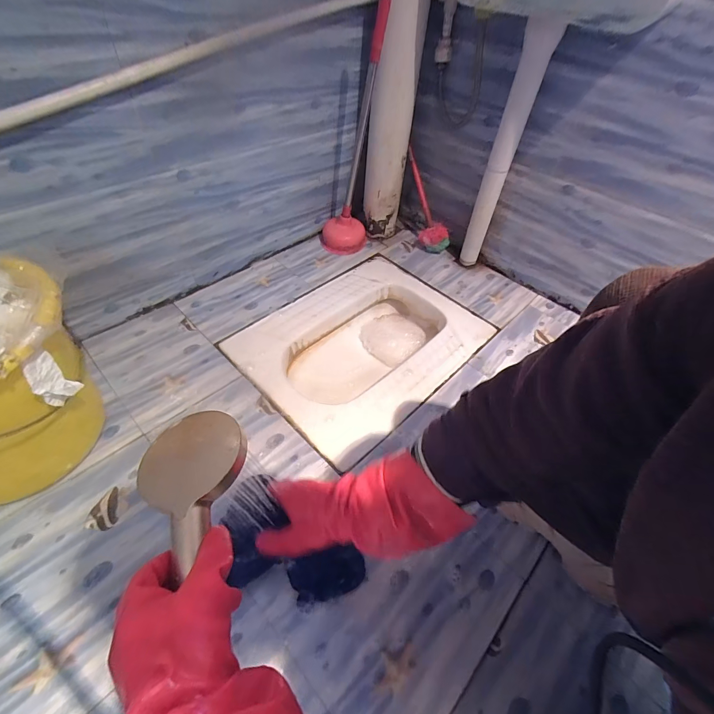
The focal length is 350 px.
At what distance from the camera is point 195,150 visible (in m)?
0.710

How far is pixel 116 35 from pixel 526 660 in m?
1.080

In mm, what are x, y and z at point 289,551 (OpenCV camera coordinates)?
(-89, 253, 460)

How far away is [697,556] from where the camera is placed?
17.0 cm

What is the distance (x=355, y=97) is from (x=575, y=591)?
44.37 inches

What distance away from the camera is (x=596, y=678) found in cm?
47.0

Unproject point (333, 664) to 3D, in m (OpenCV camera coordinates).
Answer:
(-0.030, 0.387, 0.448)

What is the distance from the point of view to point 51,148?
553mm

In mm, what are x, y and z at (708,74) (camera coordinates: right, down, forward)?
(578, -464, 573)

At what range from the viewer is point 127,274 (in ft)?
2.426

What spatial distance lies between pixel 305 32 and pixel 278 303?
22.47 inches

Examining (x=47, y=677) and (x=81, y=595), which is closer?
(x=47, y=677)

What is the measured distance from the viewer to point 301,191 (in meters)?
0.964

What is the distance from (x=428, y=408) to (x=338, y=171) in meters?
0.738

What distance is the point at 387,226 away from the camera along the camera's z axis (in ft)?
3.521

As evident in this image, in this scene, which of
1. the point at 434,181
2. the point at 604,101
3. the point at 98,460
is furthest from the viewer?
the point at 434,181

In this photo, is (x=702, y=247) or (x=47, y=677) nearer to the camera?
(x=47, y=677)

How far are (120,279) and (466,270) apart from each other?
0.872 meters

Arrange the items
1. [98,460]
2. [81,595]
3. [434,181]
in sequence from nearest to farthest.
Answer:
[81,595] → [98,460] → [434,181]

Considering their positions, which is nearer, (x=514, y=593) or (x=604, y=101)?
(x=514, y=593)

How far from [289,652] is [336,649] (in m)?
0.060

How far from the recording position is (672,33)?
571mm

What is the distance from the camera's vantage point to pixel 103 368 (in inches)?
28.15
